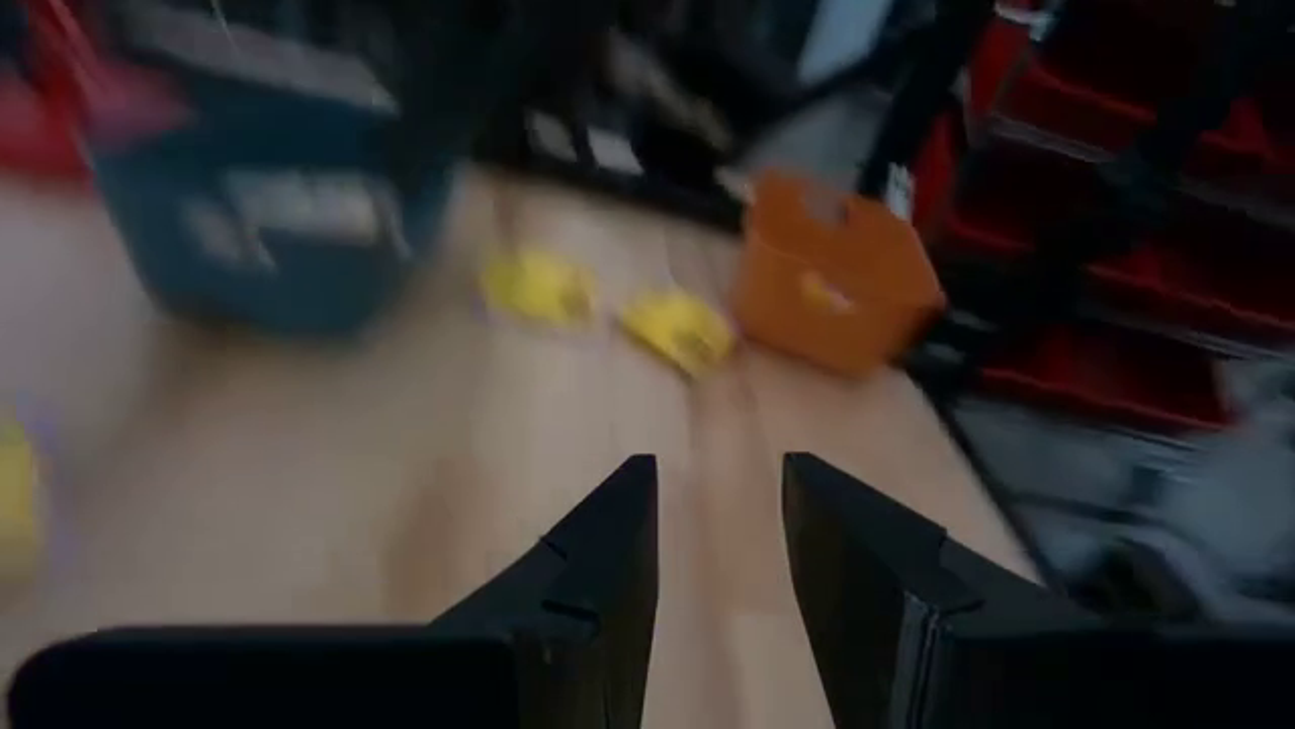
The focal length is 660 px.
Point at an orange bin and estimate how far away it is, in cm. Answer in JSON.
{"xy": [838, 294], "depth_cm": 44.3}
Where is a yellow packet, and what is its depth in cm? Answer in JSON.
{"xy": [676, 325], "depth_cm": 45.3}
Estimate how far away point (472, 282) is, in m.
0.448
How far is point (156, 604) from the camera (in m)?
0.224
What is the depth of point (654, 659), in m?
0.261
